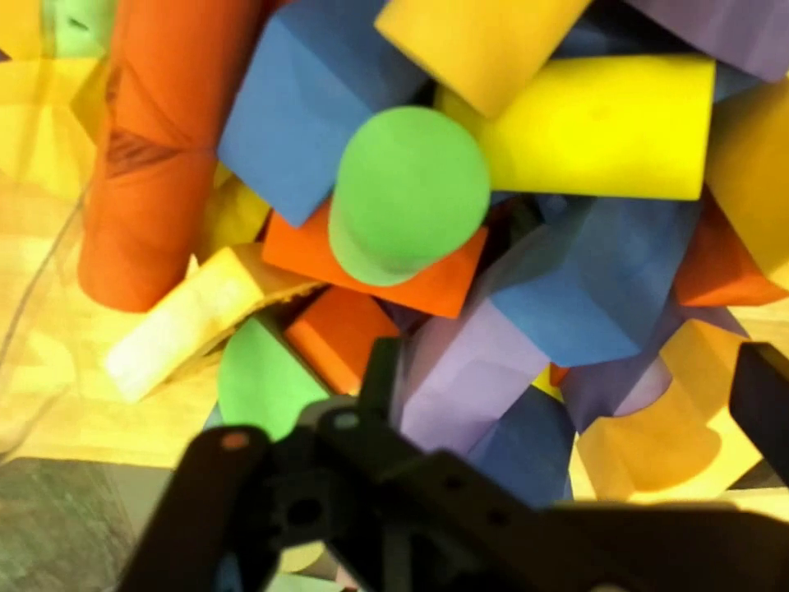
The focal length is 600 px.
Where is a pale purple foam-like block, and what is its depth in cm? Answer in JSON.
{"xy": [468, 370], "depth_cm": 23.2}
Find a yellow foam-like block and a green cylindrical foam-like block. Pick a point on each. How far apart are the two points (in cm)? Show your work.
Yellow foam-like block: pixel (607, 127), depth ≈ 15.8 cm
Green cylindrical foam-like block: pixel (410, 194), depth ≈ 14.2 cm
Difference across the image ≈ 5.4 cm
Depth difference = 15.8 - 14.2 = 1.6 cm
Straight-line distance = sqrt(difference across the image^2 + depth difference^2) = sqrt(5.4^2 + 1.6^2) = 5.6 cm
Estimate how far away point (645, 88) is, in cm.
15.6
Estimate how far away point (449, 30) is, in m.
0.145
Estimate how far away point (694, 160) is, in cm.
15.6
